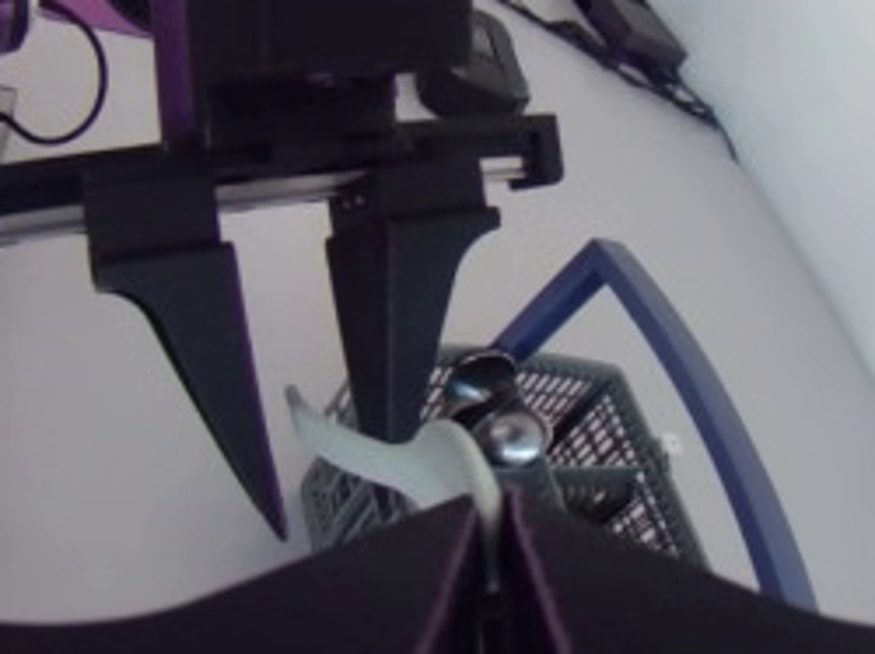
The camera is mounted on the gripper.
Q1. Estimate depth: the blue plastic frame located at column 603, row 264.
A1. About 32.5 cm

